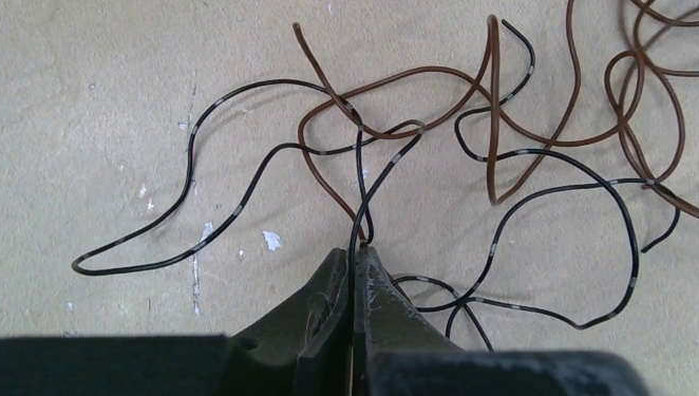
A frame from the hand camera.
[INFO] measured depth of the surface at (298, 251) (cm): 15.4
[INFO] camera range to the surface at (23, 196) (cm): 15.3
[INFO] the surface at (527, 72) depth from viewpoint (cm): 15.5
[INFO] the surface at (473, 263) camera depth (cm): 15.5
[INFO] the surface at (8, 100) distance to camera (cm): 15.3
